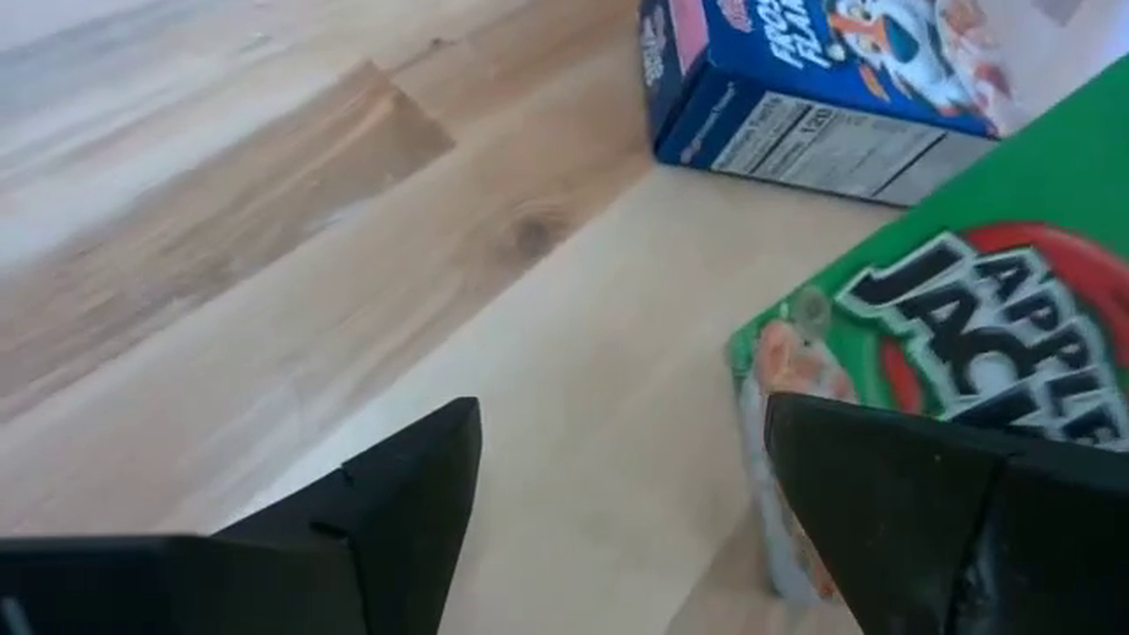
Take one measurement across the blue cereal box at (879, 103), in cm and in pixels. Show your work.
Real span: about 12.1 cm
Opposite edges: (650, 103), (1013, 103)
Apparent span = 1013 - 650 = 363 px
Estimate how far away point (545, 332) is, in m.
0.157
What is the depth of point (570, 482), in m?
0.142
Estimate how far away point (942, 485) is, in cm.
6.4
